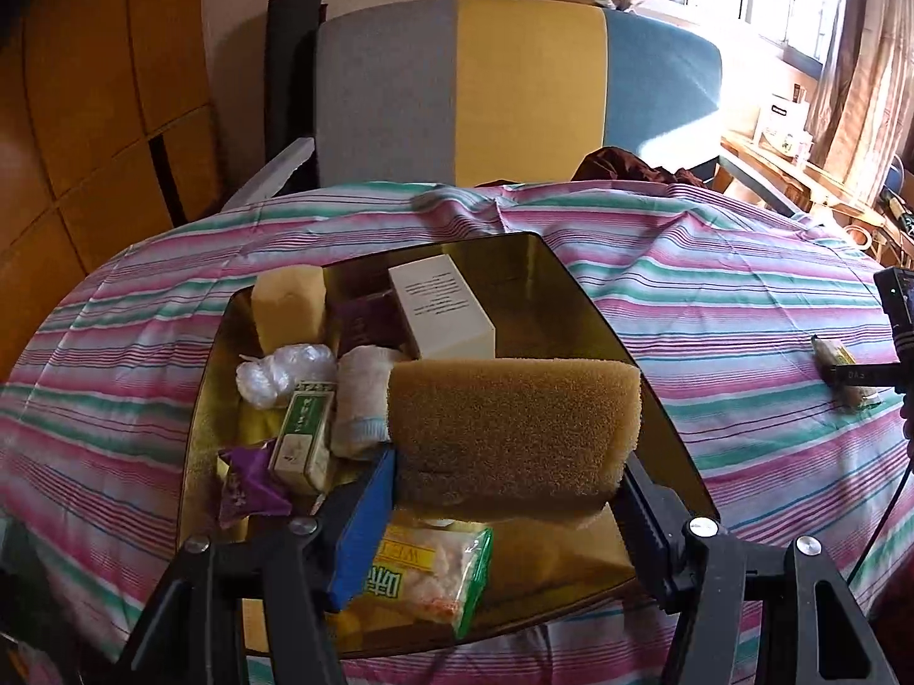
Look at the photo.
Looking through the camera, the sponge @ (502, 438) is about 10.1 centimeters away.
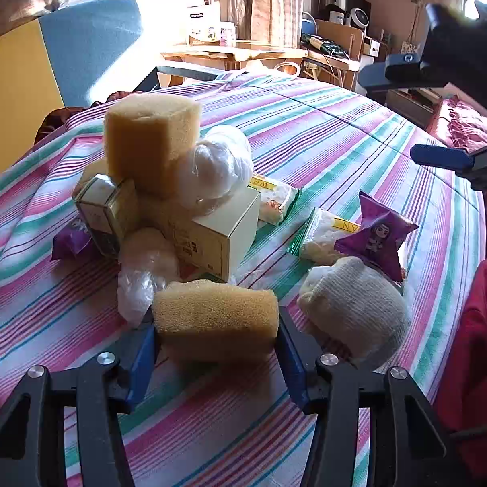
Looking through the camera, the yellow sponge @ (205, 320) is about 9.9 centimeters away.
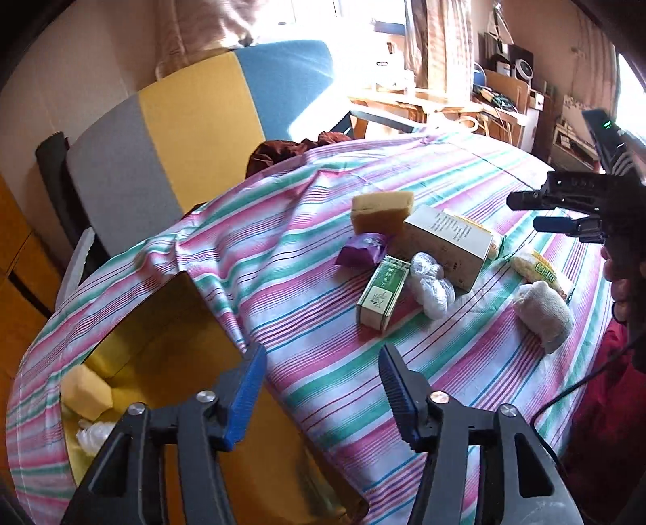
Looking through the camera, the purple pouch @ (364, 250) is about 25.3 centimeters away.
